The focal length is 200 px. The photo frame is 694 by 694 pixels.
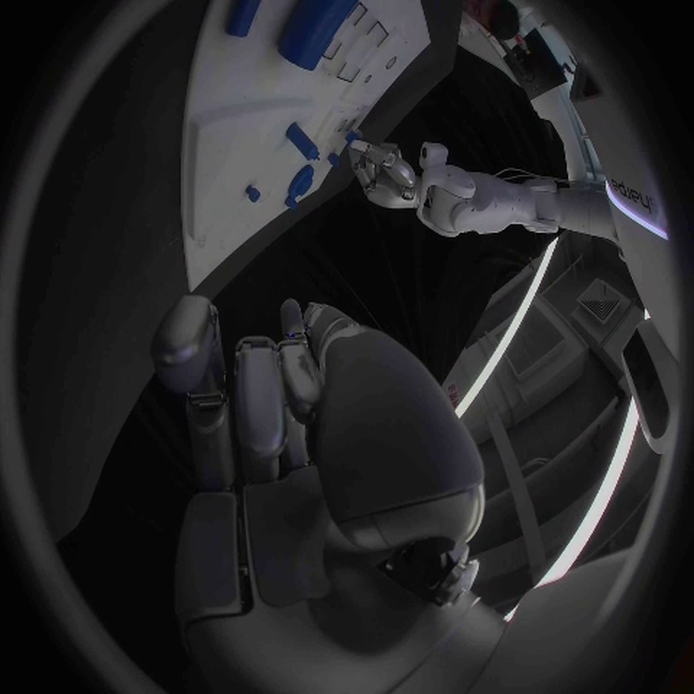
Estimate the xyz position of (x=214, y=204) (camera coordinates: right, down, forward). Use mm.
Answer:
(-113, -101, 136)

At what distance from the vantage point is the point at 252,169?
14.8 centimetres

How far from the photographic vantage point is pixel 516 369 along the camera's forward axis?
68.09 inches

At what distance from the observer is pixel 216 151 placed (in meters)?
0.092

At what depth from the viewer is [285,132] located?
0.142 metres

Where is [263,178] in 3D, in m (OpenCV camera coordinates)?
(-0.087, -0.151, 0.180)

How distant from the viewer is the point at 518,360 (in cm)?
173.9

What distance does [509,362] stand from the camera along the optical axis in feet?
5.876

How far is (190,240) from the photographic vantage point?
0.143m

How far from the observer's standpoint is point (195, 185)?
101mm

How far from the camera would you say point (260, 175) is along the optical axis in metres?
0.170
